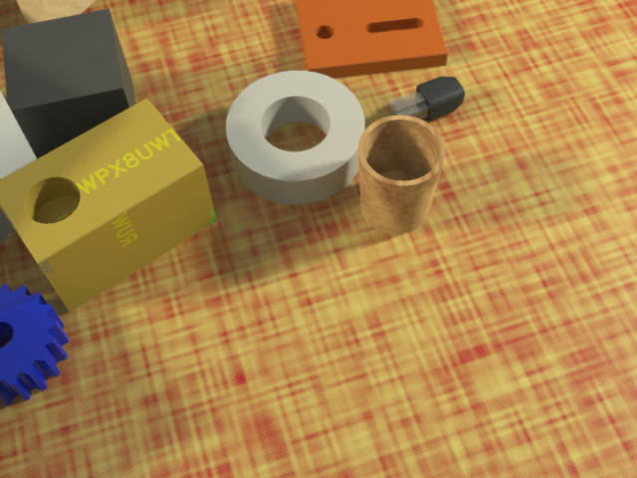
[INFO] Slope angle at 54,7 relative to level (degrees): 90
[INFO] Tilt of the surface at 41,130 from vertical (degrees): 0
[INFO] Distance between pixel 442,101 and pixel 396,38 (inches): 1.9
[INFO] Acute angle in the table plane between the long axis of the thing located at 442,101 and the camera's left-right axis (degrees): 24
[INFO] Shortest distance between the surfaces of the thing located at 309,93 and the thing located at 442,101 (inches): 0.6
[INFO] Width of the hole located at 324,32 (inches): 0.4
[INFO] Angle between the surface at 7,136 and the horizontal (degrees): 90
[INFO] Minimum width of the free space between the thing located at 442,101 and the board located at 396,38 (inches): 0.7
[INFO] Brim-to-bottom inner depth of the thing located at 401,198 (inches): 1.4
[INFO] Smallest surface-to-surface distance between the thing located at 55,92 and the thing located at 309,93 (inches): 1.6
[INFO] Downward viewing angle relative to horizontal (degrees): 60
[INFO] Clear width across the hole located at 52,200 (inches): 0.9
